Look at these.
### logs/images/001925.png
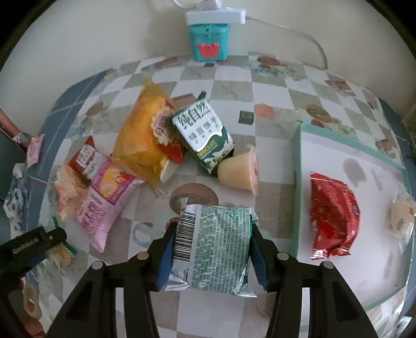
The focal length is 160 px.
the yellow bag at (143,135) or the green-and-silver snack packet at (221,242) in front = green-and-silver snack packet
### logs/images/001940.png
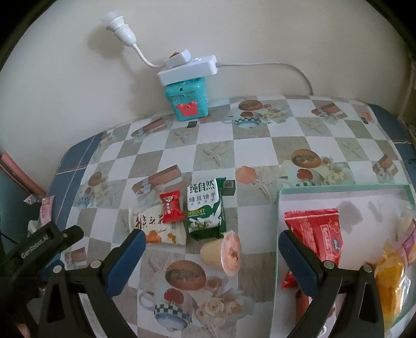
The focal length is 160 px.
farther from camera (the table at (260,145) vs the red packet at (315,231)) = table
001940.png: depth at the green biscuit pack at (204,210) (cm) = 18.6
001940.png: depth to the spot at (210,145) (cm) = 27.6
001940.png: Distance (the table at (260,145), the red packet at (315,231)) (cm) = 16.6
